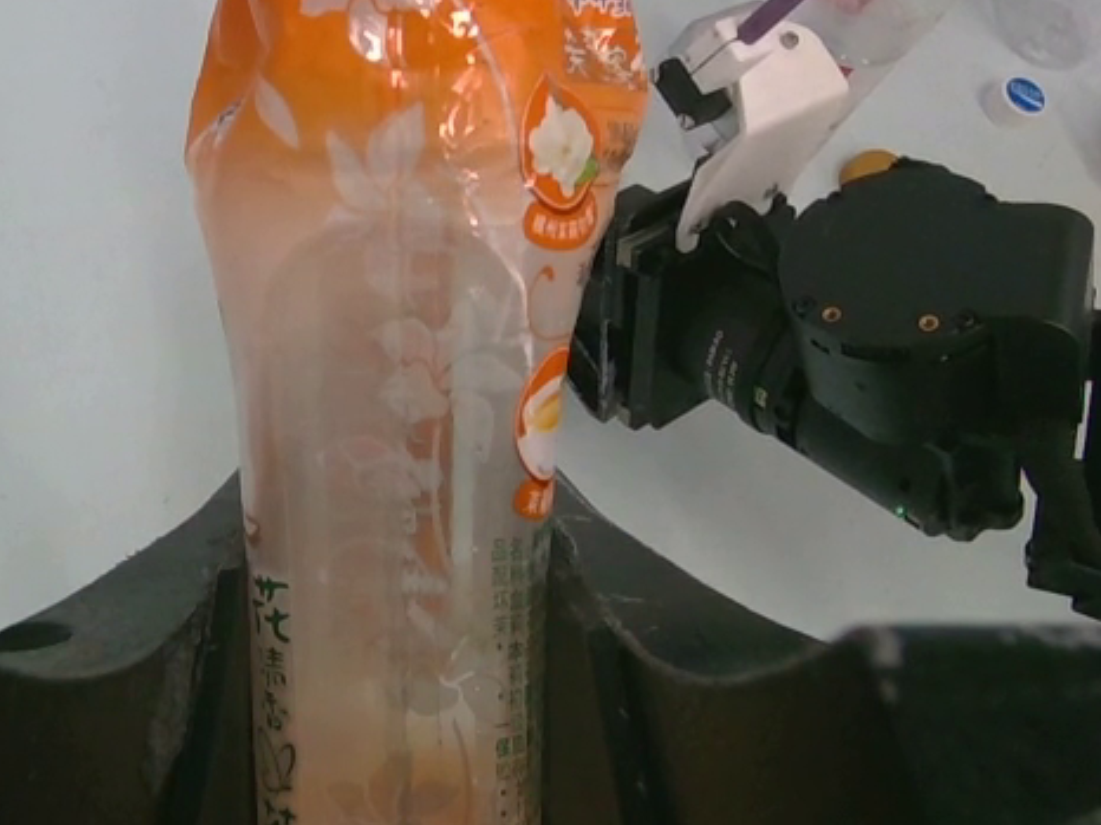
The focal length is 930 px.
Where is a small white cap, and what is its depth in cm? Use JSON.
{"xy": [1012, 102], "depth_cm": 53.3}
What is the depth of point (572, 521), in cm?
10.6
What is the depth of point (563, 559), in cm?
9.5
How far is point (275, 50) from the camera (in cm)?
8.2
